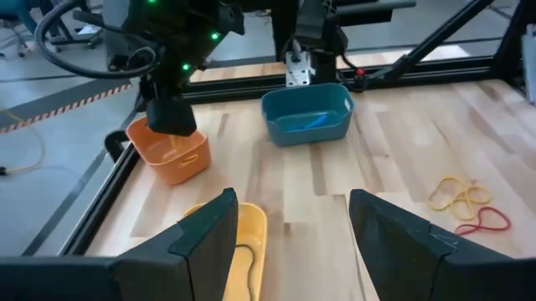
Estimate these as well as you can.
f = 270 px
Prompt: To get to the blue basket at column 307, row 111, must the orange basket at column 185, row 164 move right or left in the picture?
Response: right

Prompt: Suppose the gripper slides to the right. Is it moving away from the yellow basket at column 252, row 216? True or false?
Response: true

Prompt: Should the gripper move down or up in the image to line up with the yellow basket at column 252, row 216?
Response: down

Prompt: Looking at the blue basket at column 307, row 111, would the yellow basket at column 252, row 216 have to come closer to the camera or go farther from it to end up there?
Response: farther

